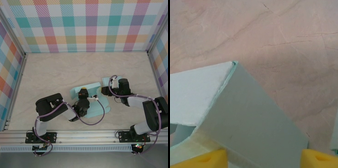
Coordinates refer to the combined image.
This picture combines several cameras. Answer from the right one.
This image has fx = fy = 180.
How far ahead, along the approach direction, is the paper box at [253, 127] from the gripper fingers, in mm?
16

